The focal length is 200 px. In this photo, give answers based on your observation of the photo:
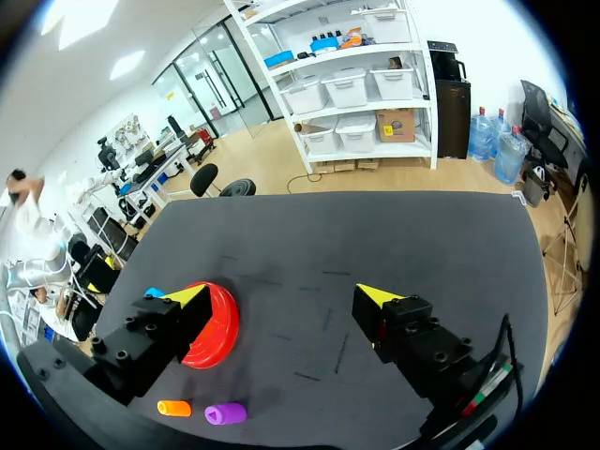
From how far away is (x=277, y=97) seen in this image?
4.229 feet

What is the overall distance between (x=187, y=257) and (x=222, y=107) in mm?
4153

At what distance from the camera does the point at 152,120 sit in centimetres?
355.9

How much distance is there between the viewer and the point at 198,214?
586 millimetres

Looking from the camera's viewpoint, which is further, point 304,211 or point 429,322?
point 304,211

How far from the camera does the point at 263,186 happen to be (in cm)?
194.5

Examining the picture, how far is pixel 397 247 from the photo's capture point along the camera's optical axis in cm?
27.0

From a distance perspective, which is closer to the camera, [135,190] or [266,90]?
[135,190]

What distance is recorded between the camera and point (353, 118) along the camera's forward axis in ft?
4.574

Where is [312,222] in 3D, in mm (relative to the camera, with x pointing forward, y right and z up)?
(376, 45, -7)

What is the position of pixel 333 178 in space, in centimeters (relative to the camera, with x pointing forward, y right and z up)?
(162.1, 37.4, 34.2)

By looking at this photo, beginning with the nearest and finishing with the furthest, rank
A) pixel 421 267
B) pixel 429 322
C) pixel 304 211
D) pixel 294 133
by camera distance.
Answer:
pixel 429 322, pixel 421 267, pixel 304 211, pixel 294 133

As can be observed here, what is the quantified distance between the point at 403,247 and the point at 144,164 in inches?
95.68

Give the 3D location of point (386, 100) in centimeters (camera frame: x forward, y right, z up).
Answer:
(103.5, 65.4, 79.3)

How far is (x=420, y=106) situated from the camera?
94.1 cm

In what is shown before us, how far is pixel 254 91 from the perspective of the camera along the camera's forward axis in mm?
3150

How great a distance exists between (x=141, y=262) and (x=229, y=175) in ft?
6.660

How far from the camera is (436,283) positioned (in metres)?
0.206

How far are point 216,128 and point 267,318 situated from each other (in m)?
4.586

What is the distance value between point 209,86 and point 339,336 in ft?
14.974

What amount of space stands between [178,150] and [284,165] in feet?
3.675

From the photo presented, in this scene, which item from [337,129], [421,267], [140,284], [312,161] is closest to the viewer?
[421,267]

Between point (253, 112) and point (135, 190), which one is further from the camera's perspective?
point (253, 112)
